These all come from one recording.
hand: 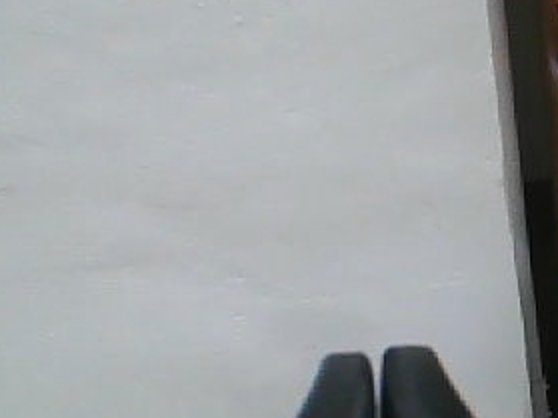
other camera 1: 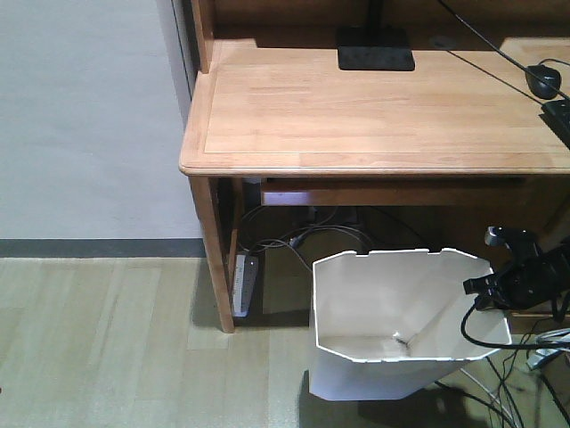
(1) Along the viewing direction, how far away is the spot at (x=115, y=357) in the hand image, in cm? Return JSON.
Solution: {"result_cm": 100.8}
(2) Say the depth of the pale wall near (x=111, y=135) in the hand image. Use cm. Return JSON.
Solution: {"result_cm": 87.2}
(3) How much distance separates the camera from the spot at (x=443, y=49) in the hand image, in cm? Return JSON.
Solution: {"result_cm": 80.1}
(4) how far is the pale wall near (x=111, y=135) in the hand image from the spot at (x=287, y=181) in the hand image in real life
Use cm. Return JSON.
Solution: {"result_cm": 15.7}
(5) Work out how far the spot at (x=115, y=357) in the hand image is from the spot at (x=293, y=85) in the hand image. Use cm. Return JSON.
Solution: {"result_cm": 35.2}
